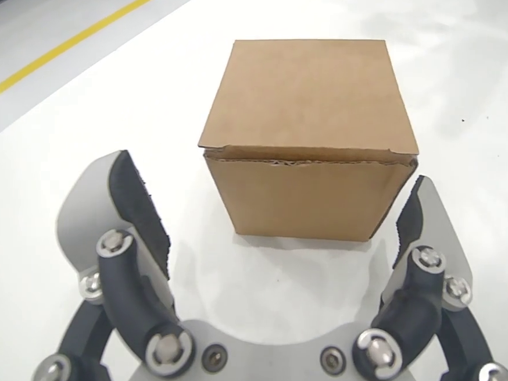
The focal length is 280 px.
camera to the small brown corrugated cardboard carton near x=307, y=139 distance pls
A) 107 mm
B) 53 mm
A) 107 mm
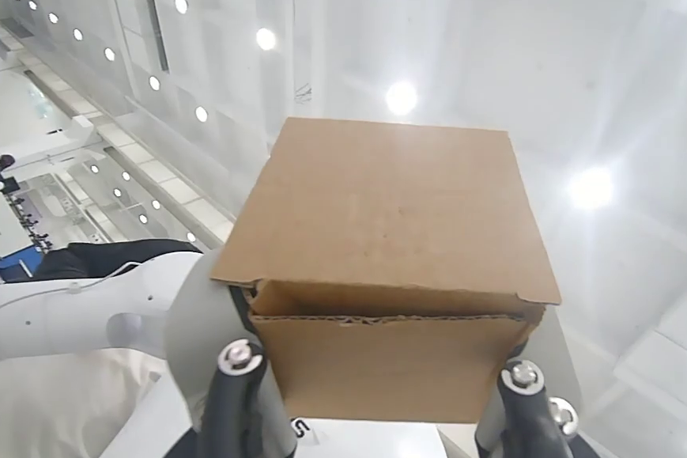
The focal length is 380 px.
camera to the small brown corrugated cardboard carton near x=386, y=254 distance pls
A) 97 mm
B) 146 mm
A) 97 mm
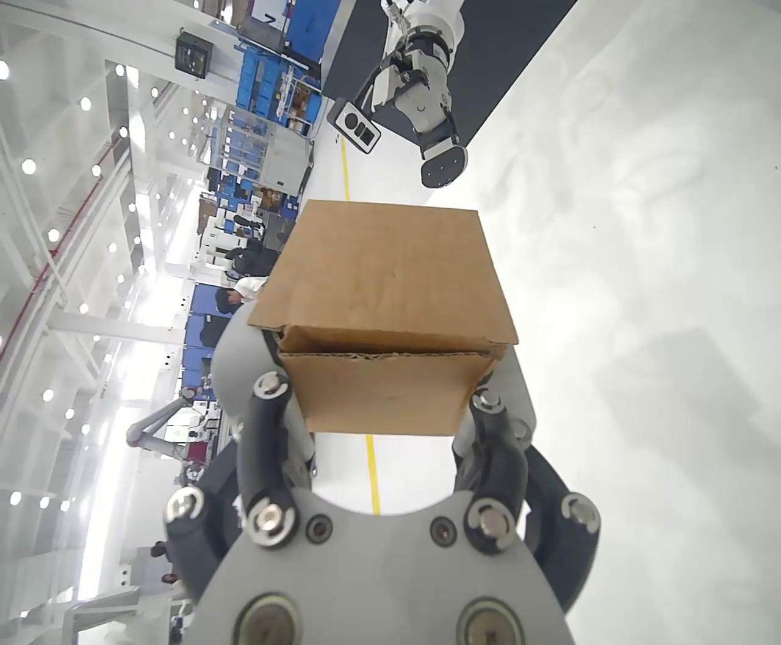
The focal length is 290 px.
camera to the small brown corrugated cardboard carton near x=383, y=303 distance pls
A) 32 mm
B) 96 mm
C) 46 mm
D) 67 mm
B) 96 mm
